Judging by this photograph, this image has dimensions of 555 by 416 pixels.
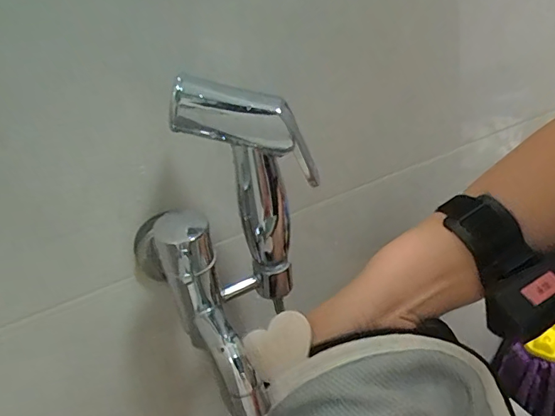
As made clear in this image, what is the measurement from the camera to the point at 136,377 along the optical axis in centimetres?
34.8

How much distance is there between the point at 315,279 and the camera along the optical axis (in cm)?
40.2

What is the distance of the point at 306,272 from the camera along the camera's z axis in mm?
394

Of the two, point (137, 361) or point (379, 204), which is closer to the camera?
point (137, 361)

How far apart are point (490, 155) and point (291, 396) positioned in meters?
0.31

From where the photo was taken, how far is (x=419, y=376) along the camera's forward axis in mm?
263

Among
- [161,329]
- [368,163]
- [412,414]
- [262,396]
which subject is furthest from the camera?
[368,163]

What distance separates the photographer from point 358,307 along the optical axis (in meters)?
0.29

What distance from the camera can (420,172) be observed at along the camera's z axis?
41.6 centimetres

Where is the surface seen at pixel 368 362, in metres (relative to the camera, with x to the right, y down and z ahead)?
(0.052, 0.088, 0.261)

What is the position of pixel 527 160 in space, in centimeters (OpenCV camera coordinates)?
(16.8, -3.2, 30.9)

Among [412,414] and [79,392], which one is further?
[79,392]

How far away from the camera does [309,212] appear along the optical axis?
370 mm

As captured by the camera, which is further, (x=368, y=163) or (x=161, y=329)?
(x=368, y=163)

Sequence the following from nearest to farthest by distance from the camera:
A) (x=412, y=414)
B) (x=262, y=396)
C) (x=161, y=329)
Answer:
(x=412, y=414), (x=262, y=396), (x=161, y=329)

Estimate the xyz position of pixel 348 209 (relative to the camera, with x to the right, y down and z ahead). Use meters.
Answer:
(0.060, 0.001, 0.391)

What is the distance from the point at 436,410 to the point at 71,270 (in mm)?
230

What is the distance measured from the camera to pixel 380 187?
399mm

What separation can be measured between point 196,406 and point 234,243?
155 millimetres

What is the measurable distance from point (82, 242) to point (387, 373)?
0.640 feet

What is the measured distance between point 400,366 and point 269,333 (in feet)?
0.26

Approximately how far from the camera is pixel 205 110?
0.23 meters

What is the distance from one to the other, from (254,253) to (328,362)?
85 millimetres
